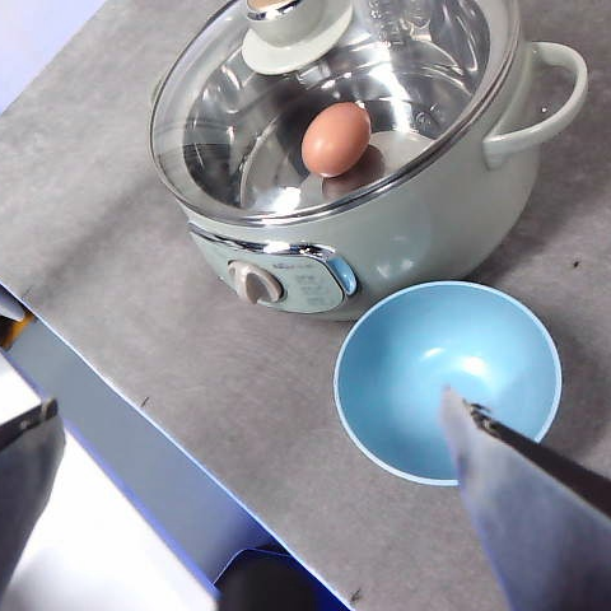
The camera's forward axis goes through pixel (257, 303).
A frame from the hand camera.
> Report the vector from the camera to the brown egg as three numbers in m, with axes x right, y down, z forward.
(0.054, -0.112, 0.393)
